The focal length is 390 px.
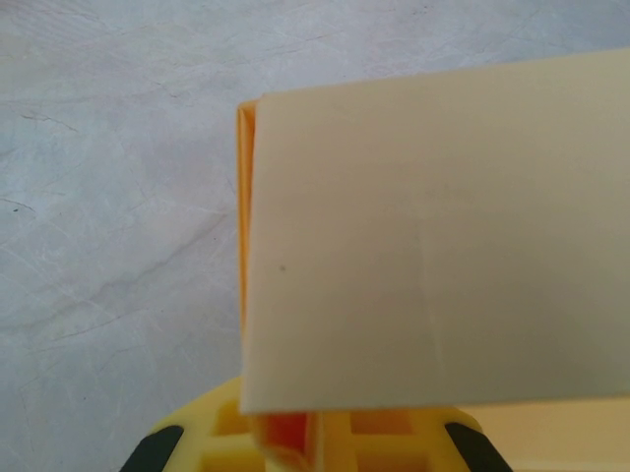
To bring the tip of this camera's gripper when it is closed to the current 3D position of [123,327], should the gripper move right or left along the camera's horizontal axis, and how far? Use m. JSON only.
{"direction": "left", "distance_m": 0.078}

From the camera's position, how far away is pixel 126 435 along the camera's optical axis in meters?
0.139

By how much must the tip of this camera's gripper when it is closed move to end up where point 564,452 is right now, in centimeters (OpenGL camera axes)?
(7.7, -3.0, -2.3)

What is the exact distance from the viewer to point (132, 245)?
0.179 metres

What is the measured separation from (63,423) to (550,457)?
0.557 ft

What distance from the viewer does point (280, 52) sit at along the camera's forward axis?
0.225 meters

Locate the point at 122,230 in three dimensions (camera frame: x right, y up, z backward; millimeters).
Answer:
(-89, 3, -184)

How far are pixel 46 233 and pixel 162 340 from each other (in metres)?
0.094

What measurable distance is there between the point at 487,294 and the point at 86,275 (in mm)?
181

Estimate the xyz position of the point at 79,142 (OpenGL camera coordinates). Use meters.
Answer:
(-0.133, 0.055, -0.221)

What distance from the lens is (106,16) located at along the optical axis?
0.924ft

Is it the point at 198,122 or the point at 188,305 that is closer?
the point at 188,305

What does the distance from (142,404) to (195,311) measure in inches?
1.53

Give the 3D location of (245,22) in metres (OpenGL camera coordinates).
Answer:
(-0.041, 0.138, -0.245)

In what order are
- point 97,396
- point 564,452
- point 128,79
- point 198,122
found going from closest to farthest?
point 564,452, point 97,396, point 198,122, point 128,79

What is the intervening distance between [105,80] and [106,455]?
21.6cm

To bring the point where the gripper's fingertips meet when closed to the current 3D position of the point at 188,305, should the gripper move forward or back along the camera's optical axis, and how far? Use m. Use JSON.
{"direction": "forward", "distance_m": 0.067}

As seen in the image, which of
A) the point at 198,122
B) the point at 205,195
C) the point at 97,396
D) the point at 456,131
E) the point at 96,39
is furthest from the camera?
the point at 96,39

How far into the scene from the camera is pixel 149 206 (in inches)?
7.42

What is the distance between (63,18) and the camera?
292 mm

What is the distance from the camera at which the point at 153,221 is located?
0.601 ft

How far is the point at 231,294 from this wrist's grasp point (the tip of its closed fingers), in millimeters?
74

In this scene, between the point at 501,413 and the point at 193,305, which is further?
the point at 193,305

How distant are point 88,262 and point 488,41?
0.227m

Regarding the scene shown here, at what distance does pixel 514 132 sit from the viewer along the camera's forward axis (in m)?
0.046

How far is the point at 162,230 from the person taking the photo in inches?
7.07

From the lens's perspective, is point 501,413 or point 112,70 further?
point 112,70
